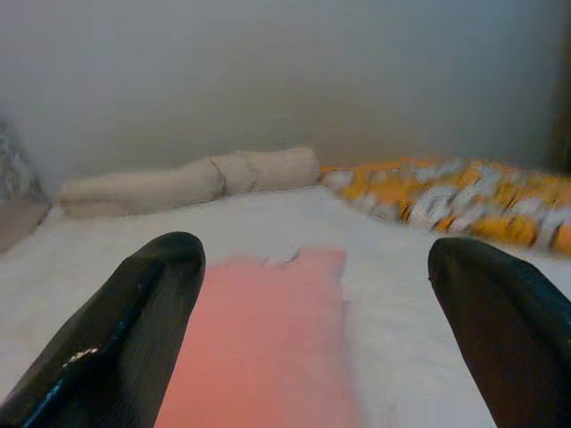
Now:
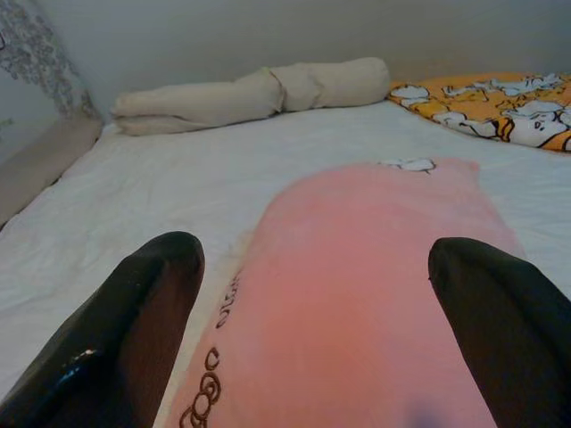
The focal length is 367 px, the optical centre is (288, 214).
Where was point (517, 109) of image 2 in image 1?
[423, 192]
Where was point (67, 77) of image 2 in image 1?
[16, 165]
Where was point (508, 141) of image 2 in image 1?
[408, 223]
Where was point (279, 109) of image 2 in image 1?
[219, 192]
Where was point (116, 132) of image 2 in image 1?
[61, 214]
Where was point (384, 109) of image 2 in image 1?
[312, 192]
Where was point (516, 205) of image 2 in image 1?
[399, 282]
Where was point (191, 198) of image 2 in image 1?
hidden
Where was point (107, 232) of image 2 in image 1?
[28, 318]
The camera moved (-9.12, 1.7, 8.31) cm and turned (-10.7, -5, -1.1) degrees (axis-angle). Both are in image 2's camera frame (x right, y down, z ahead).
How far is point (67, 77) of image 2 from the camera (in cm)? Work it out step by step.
Same point in image 1: (16, 165)
Lens distortion: small
With the camera's turn undone = (16, 165) rotated by (10.7, 5, 1.1) degrees = (54, 93)
Parallax in y = 93 - 77 = 16 px
Pixels from centre = 93 - 214 = -121 px
Depth = (focal length * move down - pixels from centre * move ahead) / parallax = (367 * 1.7 - (-121) * 8.31) / 16 = (623.9 - (-1005.51)) / 16 = 1629.41 / 16 = 101.8 cm
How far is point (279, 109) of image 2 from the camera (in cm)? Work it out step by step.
Same point in image 1: (219, 192)
Lens distortion: small
With the camera's turn undone = (219, 192) rotated by (10.7, 5, 1.1) degrees = (251, 121)
Parallax in x = 251 - 279 = -28 px
Pixels from centre = 251 - 288 = -37 px
Depth = (focal length * move right - pixels from centre * move ahead) / parallax = (367 * (-9.12) - (-37) * 8.31) / (-28) = (-3347.04 - (-307.47)) / (-28) = -3039.57 / (-28) = 108.6 cm
